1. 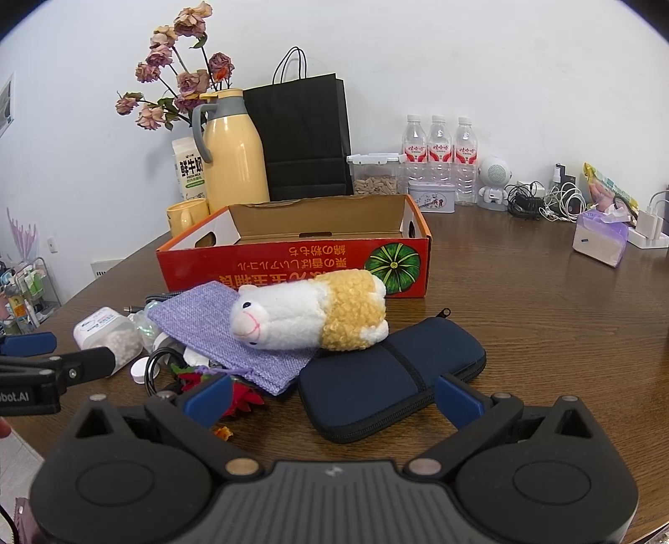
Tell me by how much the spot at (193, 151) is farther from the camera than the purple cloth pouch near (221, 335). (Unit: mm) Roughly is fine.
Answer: 406 mm, approximately.
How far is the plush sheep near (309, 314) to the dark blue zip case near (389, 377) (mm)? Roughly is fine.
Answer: My estimate is 69 mm.
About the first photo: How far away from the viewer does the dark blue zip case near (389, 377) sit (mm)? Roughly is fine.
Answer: 203 mm, roughly.
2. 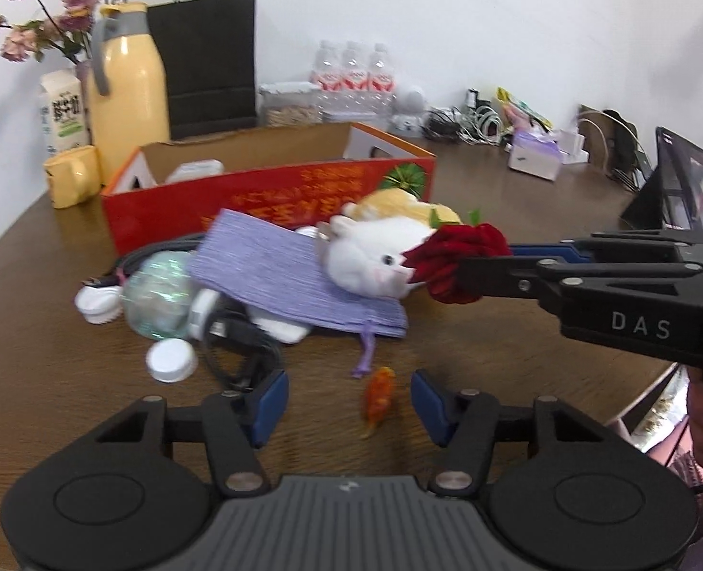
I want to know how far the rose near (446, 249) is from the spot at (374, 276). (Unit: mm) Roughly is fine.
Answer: About 55 mm apart.
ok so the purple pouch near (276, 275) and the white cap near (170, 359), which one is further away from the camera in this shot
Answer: The purple pouch is the farther one.
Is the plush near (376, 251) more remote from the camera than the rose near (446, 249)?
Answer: yes
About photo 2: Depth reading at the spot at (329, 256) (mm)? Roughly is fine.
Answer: About 228 mm.
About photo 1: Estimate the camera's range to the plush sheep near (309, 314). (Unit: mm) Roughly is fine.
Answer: The plush sheep near (309, 314) sits about 212 mm away.
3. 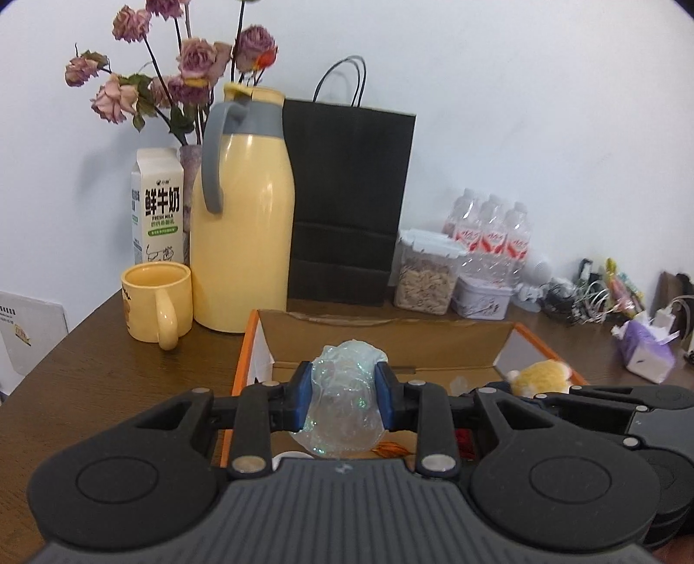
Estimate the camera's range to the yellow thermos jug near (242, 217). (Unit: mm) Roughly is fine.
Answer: 358 mm, roughly.
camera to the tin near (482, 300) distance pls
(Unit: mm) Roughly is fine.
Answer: Approximately 557 mm.
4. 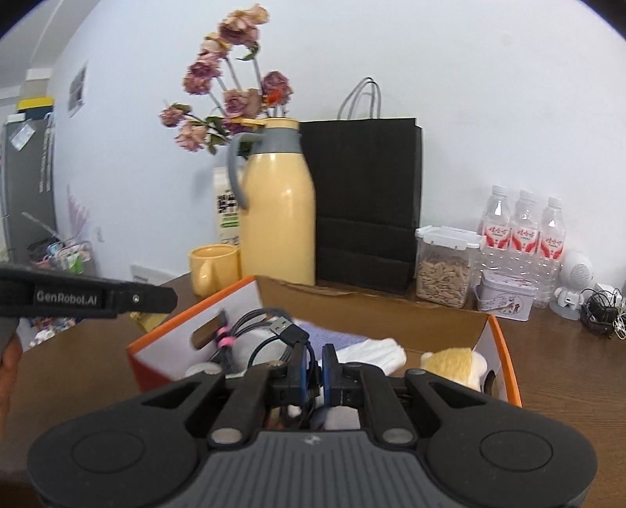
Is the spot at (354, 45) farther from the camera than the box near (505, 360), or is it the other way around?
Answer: The spot at (354, 45) is further away.
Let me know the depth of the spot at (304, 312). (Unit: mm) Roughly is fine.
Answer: The camera is 404 mm from the spot at (304, 312).
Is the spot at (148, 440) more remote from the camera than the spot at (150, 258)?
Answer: no
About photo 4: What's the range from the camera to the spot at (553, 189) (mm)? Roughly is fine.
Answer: Its depth is about 426 mm.
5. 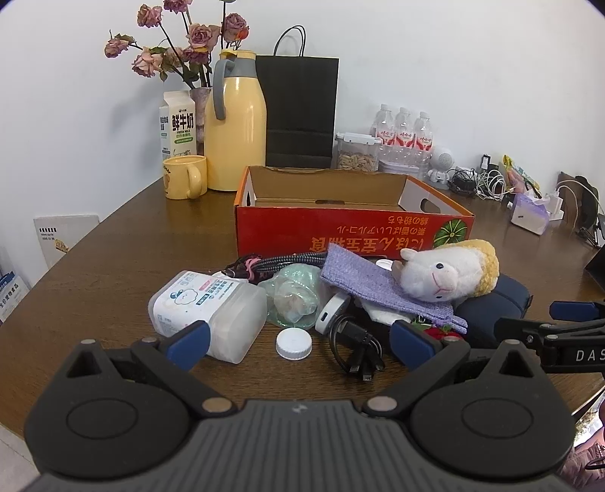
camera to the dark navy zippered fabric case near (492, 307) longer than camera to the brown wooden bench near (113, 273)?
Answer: no
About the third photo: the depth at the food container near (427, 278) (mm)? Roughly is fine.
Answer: Roughly 537 mm from the viewpoint.
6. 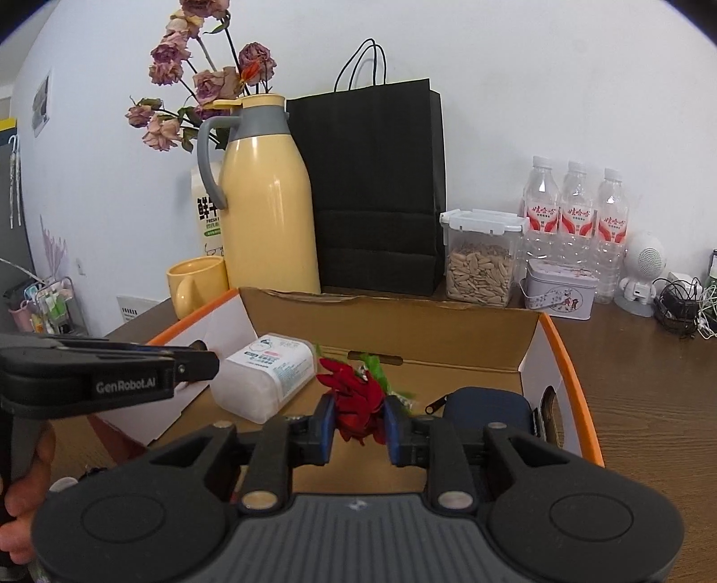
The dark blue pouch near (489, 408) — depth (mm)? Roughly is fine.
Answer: 229 mm, roughly.
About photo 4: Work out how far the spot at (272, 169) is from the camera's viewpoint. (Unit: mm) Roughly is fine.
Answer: The camera is 446 mm from the spot at (272, 169).
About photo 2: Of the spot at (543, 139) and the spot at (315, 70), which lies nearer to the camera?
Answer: Pretty sure it's the spot at (543, 139).
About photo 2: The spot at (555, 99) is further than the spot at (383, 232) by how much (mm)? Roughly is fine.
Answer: The spot at (555, 99) is farther by 708 mm.
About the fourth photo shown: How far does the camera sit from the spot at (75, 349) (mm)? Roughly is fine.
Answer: Close to 321 mm.
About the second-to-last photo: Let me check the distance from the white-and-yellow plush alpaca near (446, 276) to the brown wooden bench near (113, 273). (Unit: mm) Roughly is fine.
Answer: I'd say 370 mm.
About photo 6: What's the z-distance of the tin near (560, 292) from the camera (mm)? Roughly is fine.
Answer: I'd say 406 mm.
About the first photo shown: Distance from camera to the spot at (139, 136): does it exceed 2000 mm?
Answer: no
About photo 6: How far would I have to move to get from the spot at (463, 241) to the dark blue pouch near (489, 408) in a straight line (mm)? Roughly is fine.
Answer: 279 mm or so.
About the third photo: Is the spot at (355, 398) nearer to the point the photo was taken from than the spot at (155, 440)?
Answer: no
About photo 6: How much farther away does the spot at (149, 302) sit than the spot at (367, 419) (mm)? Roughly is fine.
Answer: 877 mm.
